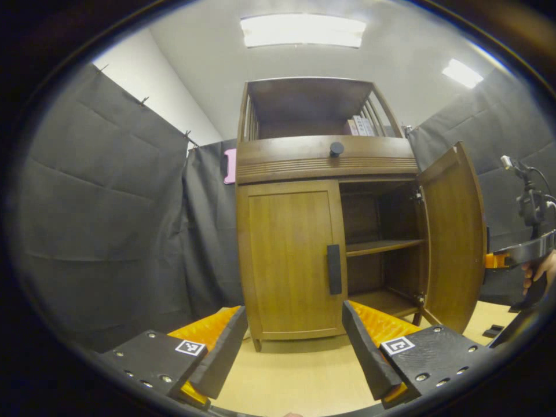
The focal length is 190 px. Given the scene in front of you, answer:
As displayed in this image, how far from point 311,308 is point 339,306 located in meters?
0.075

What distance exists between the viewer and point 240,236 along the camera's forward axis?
0.421 metres

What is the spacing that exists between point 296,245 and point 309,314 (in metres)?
0.218

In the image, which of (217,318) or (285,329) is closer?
(217,318)

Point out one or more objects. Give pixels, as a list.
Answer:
- shoe cabinet [324,165]
- shelf [381,247]

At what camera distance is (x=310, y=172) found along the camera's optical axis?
0.438 m

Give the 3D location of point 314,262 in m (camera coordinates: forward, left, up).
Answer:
(0.424, -0.088, -0.147)

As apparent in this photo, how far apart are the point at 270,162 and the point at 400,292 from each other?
68.1 cm

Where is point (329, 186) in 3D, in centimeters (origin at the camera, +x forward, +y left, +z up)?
(44.2, -12.6, 6.3)

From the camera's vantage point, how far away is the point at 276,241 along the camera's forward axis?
0.425m

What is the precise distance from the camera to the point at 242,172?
437mm

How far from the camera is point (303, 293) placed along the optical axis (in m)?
0.413

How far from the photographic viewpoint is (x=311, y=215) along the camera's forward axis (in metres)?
0.435

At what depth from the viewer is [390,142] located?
1.499 feet

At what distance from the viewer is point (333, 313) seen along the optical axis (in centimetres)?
40.3

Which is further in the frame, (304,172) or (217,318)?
(304,172)

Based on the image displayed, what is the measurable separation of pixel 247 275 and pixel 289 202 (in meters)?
0.221
